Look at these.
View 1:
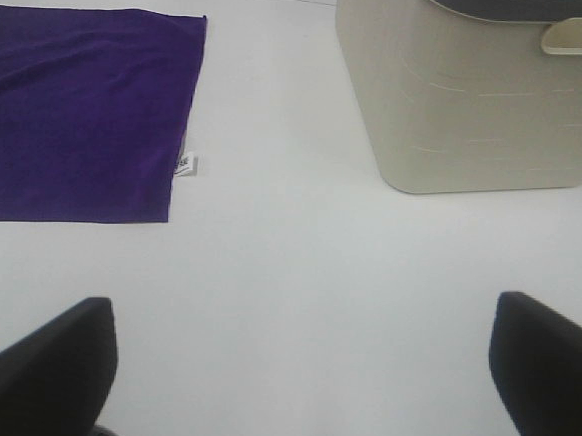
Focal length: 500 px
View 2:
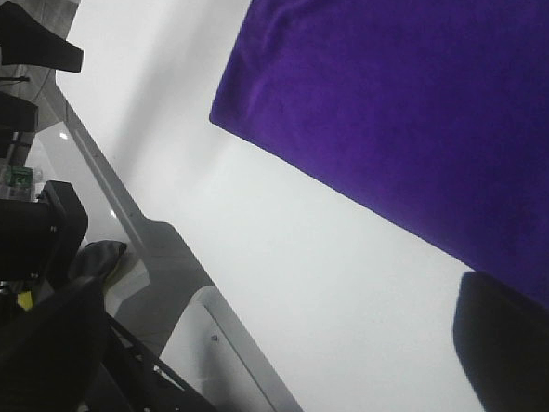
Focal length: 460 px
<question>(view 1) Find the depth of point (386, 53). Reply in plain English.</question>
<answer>Maybe 42.1 centimeters.</answer>
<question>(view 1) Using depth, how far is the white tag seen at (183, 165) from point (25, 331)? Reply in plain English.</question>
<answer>Somewhere around 19.0 centimeters.</answer>
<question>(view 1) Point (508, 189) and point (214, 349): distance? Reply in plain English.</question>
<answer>About 31.4 centimeters apart.</answer>
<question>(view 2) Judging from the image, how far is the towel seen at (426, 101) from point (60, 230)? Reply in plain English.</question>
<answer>43.2 centimeters</answer>
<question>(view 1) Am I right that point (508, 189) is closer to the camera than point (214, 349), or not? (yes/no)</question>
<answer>no</answer>
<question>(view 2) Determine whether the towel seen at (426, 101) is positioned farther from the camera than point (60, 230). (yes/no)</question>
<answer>no</answer>
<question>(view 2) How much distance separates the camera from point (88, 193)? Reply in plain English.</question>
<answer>Estimated at 111.5 centimeters.</answer>
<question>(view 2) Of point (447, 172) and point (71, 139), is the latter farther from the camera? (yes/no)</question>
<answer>yes</answer>
